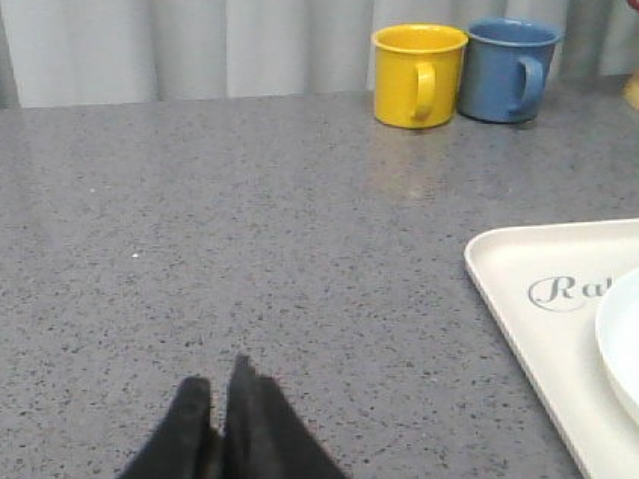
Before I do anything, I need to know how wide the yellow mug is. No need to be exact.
That'd be about 7 cm.

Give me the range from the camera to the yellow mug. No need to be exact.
The camera is 58 cm from the yellow mug.

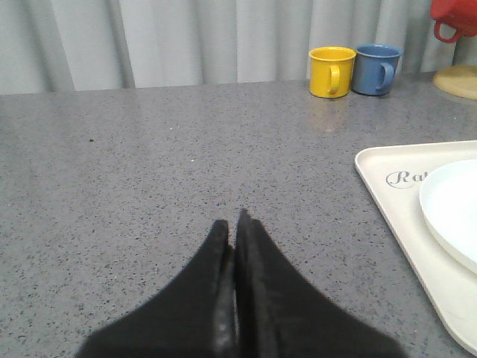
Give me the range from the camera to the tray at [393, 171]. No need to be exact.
The camera is 42 cm from the tray at [393, 171].

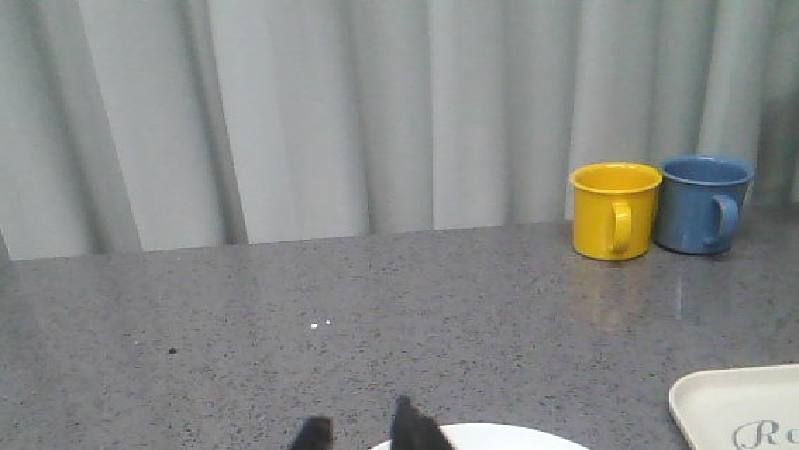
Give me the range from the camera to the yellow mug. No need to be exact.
The camera is 58 cm from the yellow mug.

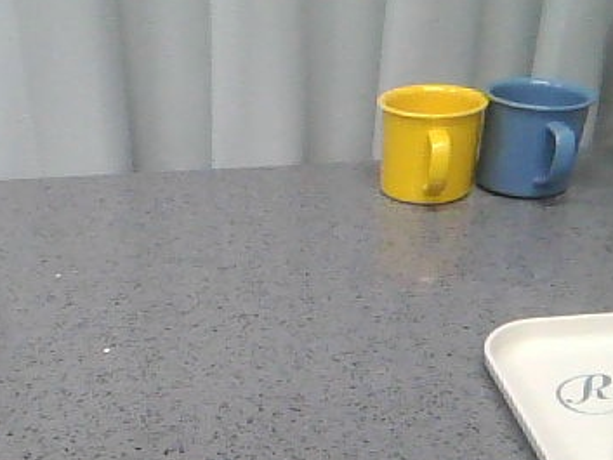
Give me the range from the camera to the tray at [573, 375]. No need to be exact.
The camera is 42 cm from the tray at [573, 375].

